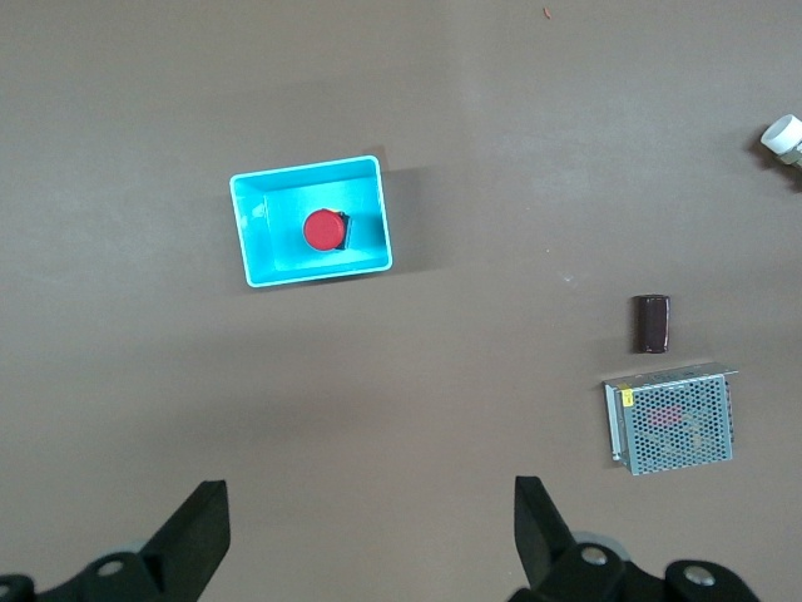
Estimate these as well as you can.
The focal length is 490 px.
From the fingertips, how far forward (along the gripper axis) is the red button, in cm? 30.3
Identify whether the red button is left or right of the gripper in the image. left
